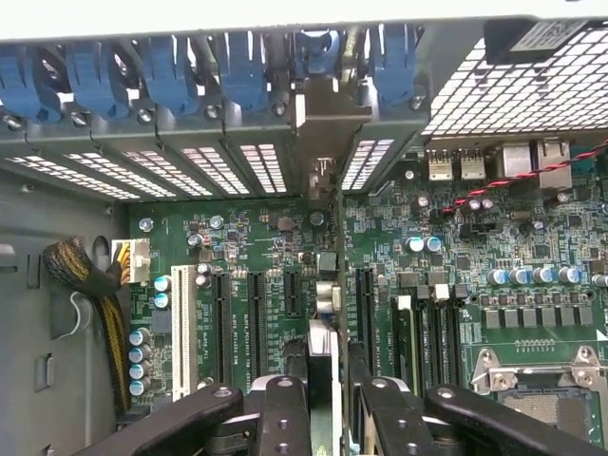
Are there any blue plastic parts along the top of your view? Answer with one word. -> Yes
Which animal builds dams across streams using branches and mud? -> The beaver
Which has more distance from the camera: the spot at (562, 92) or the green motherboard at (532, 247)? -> the green motherboard at (532, 247)
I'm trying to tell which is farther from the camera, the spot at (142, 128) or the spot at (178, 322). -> the spot at (178, 322)
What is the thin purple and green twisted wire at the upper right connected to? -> The twisted wire is red and black.
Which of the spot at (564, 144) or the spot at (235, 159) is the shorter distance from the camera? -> the spot at (235, 159)
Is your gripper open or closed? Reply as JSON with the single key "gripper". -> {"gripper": "closed"}
